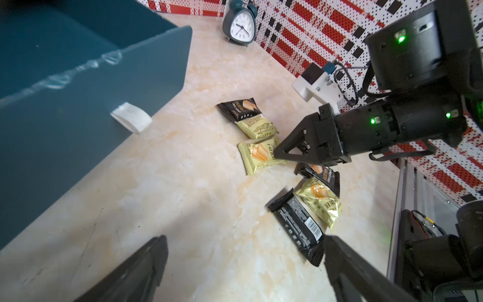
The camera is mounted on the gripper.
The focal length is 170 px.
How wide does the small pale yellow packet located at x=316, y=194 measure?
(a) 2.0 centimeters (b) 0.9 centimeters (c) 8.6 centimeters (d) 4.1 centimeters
(d) 4.1 centimeters
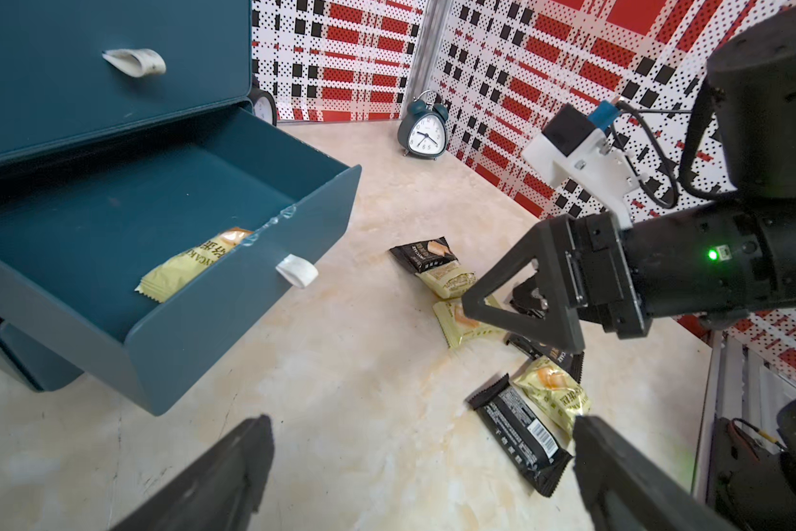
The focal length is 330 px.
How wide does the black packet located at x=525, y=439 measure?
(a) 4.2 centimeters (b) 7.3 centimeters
(a) 4.2 centimeters
